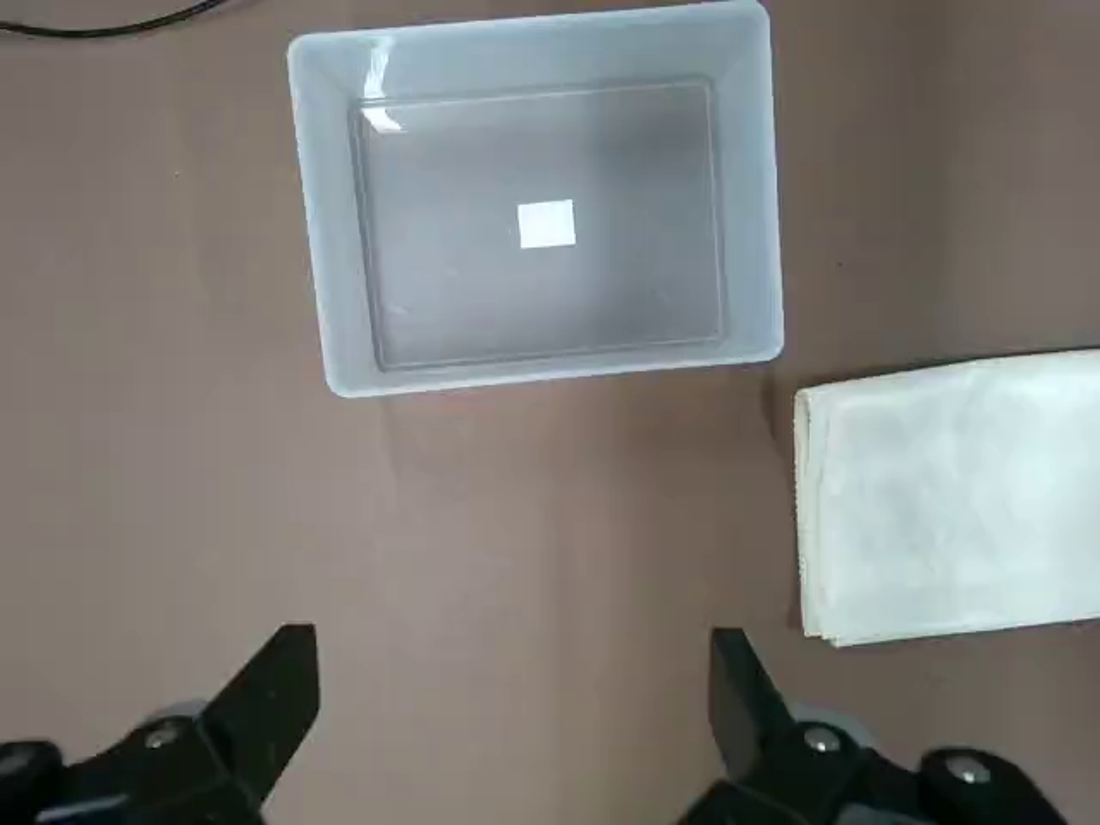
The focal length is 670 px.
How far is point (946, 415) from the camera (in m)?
0.571
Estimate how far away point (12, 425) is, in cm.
56.2
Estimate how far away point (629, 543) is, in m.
0.591
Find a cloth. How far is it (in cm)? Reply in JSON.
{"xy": [949, 480], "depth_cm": 57.9}
